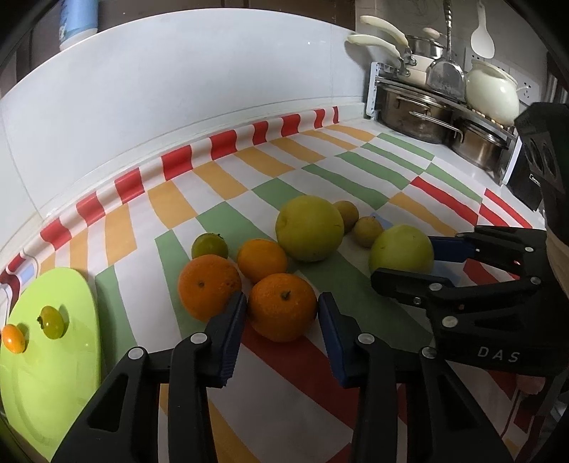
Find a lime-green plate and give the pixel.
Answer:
[43,374]

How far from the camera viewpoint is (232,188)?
0.796 feet

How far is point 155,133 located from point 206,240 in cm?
20.7

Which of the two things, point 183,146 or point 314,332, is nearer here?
point 314,332

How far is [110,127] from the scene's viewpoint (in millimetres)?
185

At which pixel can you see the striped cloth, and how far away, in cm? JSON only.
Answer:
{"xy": [320, 363], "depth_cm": 11.4}

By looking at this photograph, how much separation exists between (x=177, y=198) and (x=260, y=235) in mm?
124

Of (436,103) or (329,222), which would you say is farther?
(436,103)

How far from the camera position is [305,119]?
1.194 feet

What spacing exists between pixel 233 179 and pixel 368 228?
172 millimetres

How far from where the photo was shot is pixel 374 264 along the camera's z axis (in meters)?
0.139

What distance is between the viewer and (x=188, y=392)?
0.049 m

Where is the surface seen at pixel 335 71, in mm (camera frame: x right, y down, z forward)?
(116, -374, 361)

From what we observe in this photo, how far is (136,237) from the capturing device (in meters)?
0.191

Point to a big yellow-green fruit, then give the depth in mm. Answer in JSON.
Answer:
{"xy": [309, 228], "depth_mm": 141}

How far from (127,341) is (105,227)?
0.545 ft

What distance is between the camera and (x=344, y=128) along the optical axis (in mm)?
389

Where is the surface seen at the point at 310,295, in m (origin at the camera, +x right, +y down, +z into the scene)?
(0.016, 0.028, 0.114)

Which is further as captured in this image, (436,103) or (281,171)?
(436,103)

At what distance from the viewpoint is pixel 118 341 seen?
11.6cm

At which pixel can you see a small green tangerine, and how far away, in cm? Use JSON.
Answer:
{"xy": [209, 246], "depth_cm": 15.0}

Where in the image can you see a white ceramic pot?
[493,94]
